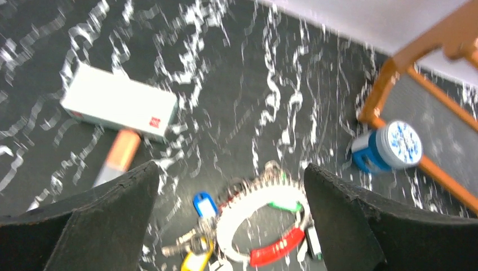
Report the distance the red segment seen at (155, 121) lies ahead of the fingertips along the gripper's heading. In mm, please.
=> 113
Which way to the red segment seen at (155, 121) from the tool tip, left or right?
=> left
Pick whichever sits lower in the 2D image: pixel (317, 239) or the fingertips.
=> pixel (317, 239)
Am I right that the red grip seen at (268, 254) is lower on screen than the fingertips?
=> yes
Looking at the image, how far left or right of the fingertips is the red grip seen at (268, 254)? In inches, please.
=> right by 1.7
